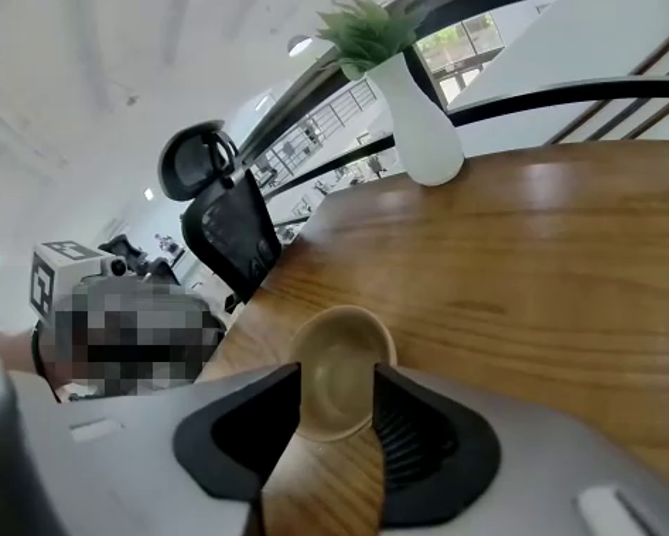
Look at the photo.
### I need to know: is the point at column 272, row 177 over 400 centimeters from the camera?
Yes

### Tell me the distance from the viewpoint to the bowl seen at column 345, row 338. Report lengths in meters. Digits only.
0.219

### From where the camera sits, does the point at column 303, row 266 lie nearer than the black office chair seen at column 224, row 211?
Yes

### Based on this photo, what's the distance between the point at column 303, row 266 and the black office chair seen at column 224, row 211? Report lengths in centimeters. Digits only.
33.8

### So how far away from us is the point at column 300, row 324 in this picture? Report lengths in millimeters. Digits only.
325

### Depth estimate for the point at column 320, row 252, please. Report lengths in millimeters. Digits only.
425

